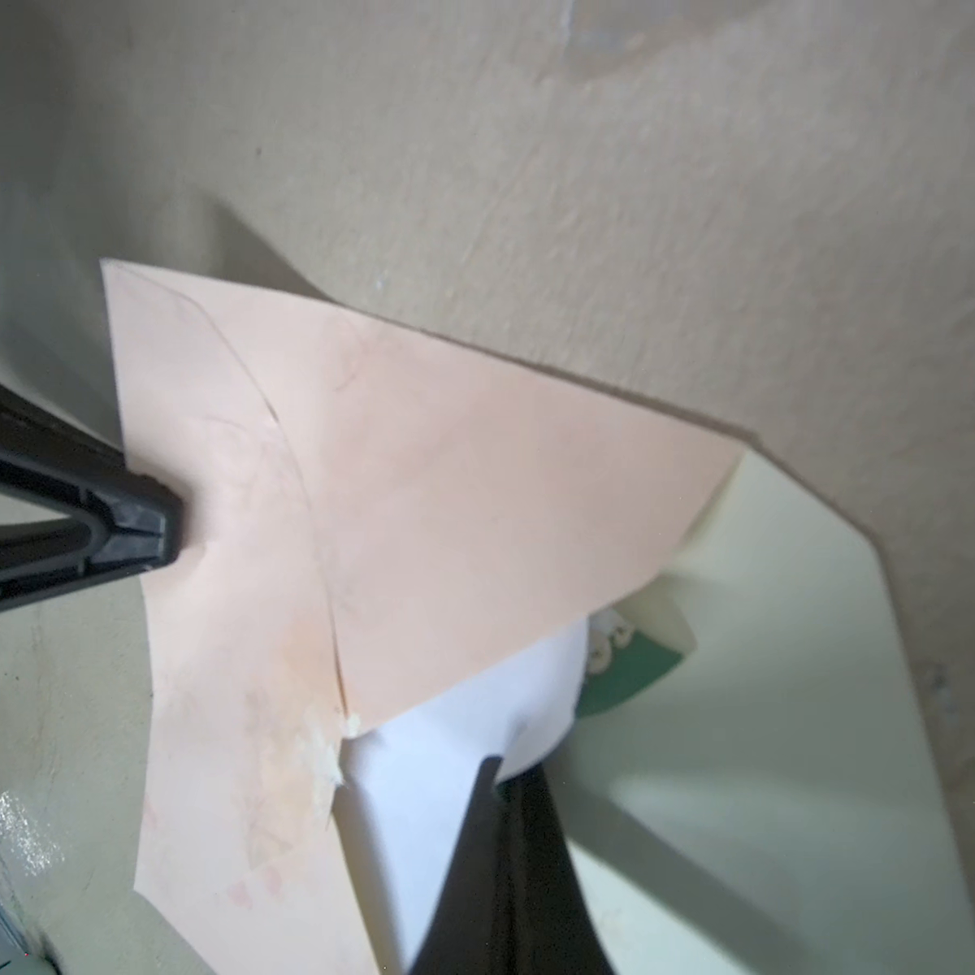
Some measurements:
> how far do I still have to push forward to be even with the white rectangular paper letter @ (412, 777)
0.9 cm more.
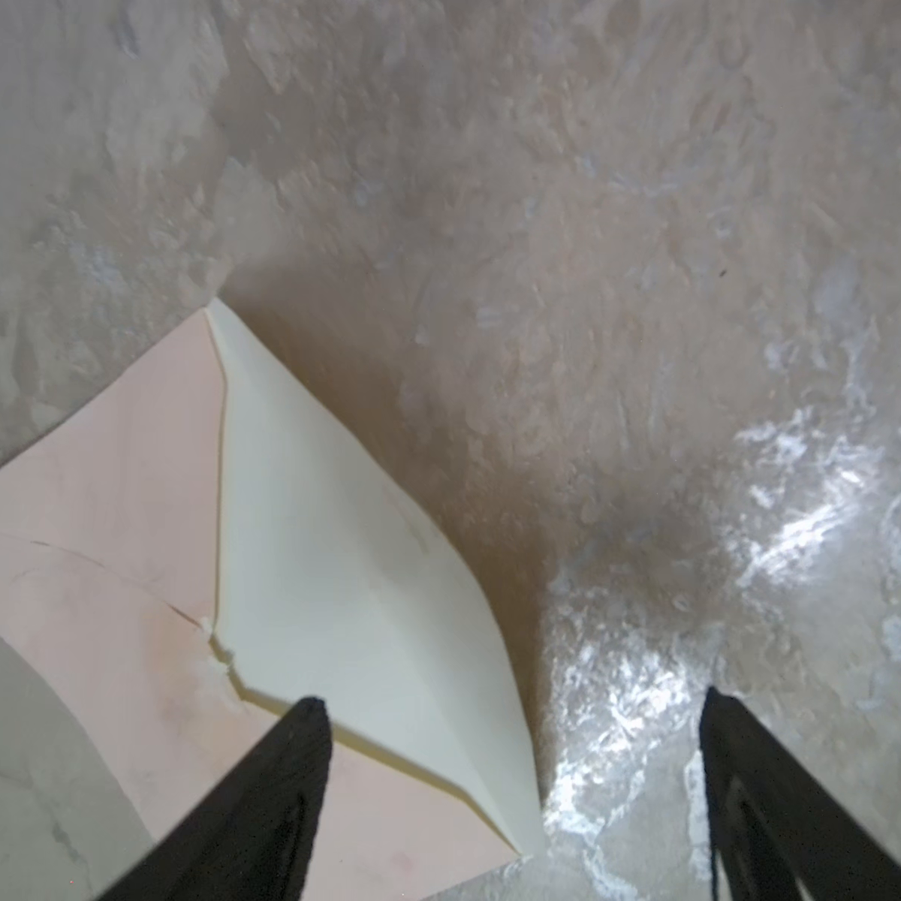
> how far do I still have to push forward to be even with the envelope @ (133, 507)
6.4 cm more.
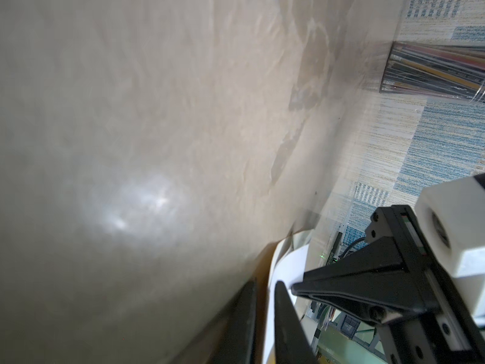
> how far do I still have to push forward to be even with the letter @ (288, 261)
3.0 cm more.
